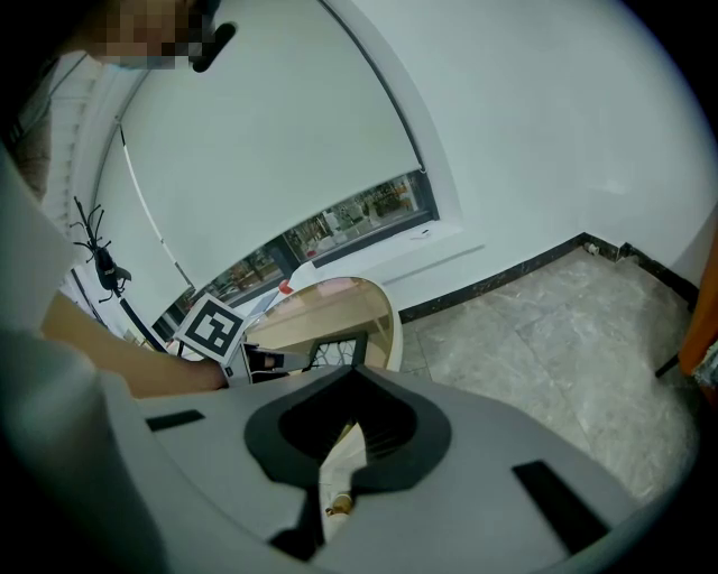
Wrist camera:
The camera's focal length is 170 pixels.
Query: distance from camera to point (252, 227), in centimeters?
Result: It's 81.3 centimeters away.
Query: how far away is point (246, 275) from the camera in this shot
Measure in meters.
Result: It's 1.228 meters away.
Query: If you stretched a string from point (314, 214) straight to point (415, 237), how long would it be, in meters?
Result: approx 0.501 meters
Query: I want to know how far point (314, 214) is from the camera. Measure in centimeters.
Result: 79.0 centimeters, roughly.
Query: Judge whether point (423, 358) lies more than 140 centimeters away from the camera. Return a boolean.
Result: False
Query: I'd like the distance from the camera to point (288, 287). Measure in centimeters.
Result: About 86.6 centimeters from the camera.
